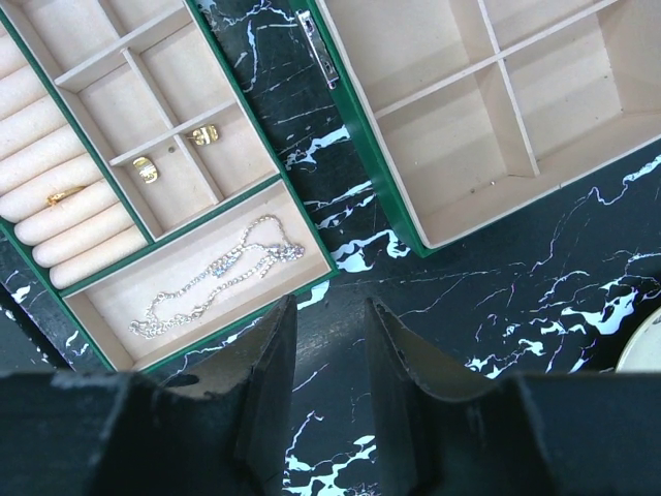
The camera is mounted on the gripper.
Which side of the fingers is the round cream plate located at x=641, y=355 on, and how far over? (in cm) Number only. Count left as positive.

-23.3

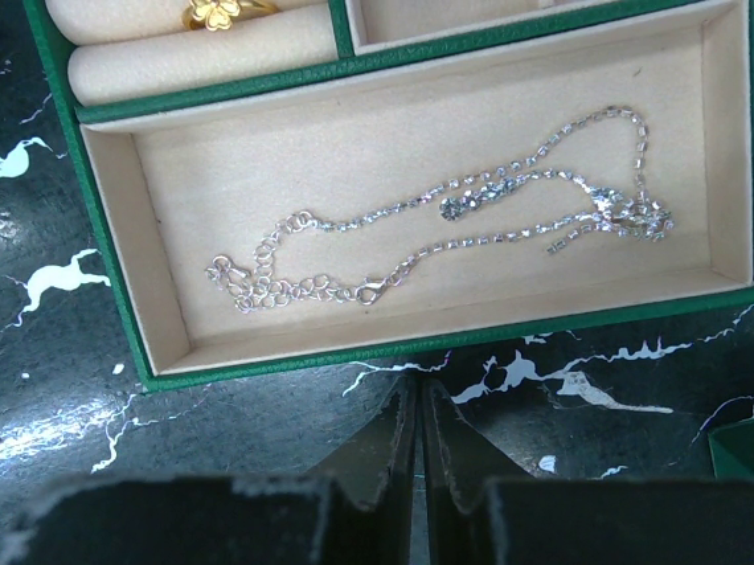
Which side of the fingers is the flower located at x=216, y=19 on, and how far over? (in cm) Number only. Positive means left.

+4.2

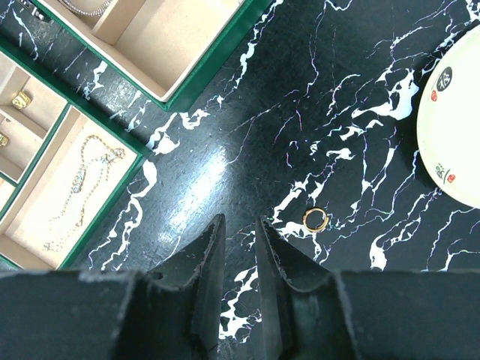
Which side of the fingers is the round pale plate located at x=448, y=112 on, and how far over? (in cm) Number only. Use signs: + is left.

-16.9

